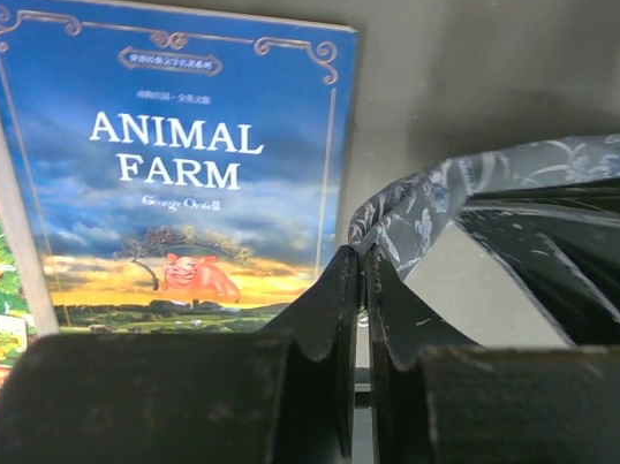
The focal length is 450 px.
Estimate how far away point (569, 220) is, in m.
0.15
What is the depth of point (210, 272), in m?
0.23
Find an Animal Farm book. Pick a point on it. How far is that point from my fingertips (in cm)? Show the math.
Where the fingertips would meet: pixel (362, 255), depth ≈ 14.9 cm
Animal Farm book: pixel (175, 136), depth ≈ 19.5 cm
Ahead = object depth - fingertip depth = 19.5 - 14.9 = 4.6 cm
Right of the fingertips ≈ -8.1 cm
Down from the fingertips ≈ -4.6 cm
Total distance = √(ahead² + right² + down²) = √(4.6² + (-8.1)² + (-4.6)²) = 10.4 cm
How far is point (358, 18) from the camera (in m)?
0.19
